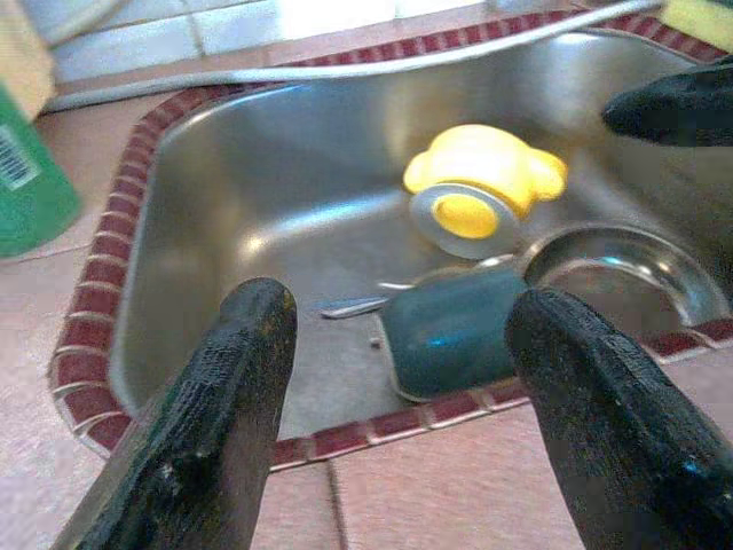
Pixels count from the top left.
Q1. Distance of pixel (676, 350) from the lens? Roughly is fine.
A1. 6 inches

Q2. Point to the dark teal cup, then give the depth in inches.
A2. (452, 331), 11 inches

